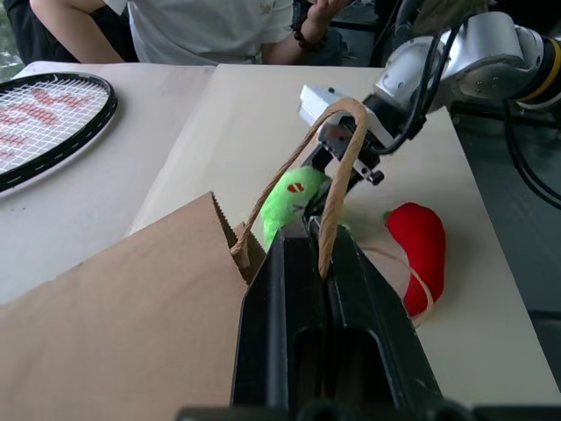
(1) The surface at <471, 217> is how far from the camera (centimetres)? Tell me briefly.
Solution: Maybe 34.8 centimetres.
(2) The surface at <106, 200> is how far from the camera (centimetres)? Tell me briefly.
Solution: Maybe 37.9 centimetres.
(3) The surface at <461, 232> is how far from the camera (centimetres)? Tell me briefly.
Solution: Maybe 33.5 centimetres.
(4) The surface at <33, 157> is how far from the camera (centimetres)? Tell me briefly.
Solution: Maybe 40.5 centimetres.
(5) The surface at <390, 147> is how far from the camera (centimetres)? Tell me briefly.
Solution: Maybe 29.2 centimetres.
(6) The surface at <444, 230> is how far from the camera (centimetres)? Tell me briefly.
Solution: Maybe 33.8 centimetres.
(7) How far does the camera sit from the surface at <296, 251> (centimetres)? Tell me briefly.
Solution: Depth: 7.2 centimetres.
